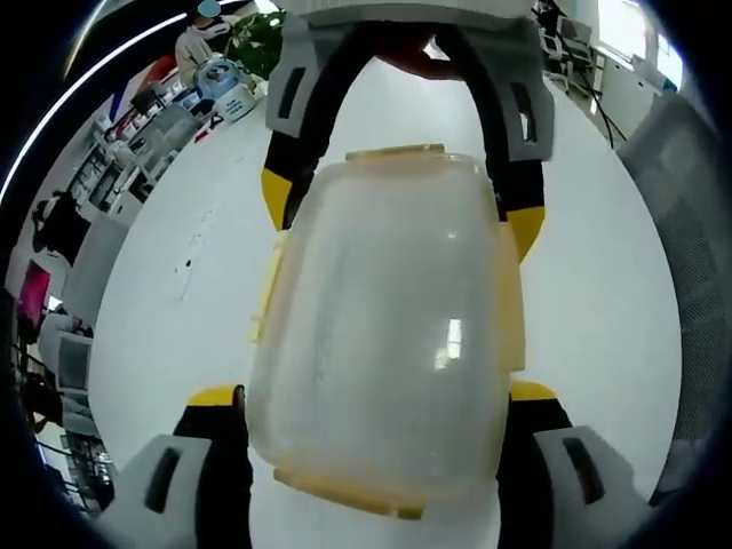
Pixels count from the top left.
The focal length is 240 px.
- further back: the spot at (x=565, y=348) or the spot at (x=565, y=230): The spot at (x=565, y=230)
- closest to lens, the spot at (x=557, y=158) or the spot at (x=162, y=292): The spot at (x=557, y=158)
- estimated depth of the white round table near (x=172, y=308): 242 millimeters
